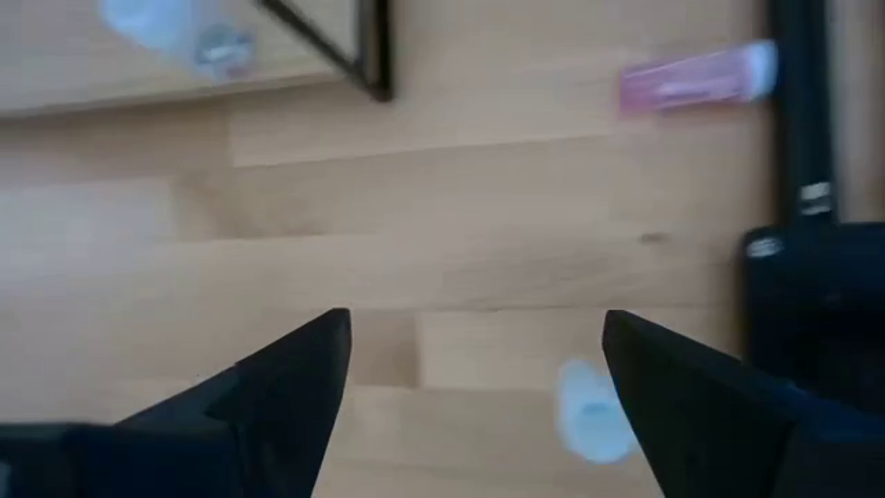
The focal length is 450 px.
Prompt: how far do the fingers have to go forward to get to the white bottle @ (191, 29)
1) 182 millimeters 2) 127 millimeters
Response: 2

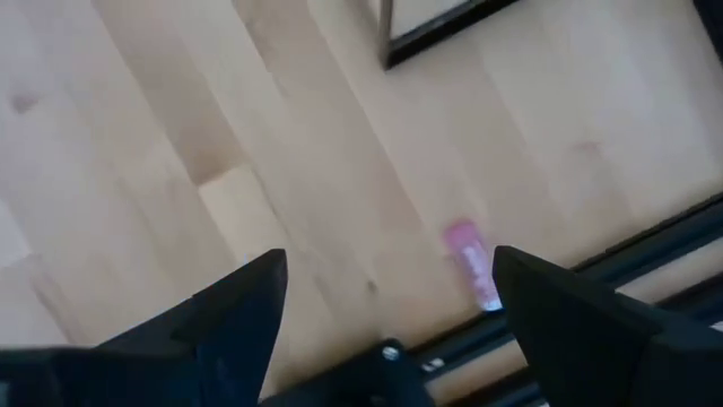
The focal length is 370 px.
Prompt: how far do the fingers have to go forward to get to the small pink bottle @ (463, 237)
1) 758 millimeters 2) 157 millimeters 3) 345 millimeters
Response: 2

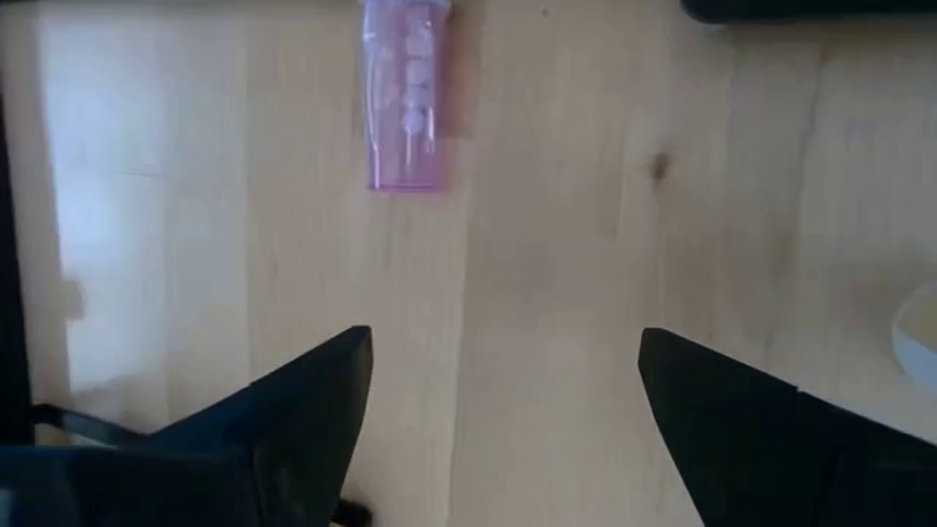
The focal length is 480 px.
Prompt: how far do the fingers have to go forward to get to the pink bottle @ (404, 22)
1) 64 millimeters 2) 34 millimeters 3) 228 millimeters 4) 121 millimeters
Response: 1

